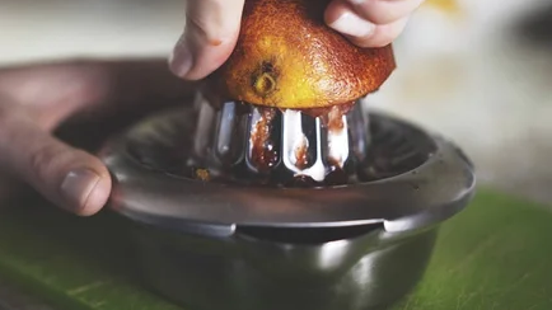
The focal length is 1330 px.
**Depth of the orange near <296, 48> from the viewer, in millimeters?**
495mm.

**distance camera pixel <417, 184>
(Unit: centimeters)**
49.0cm.

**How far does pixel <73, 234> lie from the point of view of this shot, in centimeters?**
58.7cm.

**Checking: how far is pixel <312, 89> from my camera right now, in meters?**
0.498m.

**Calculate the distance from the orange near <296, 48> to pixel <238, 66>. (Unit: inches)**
0.9in.

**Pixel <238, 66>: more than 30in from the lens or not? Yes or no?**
No.

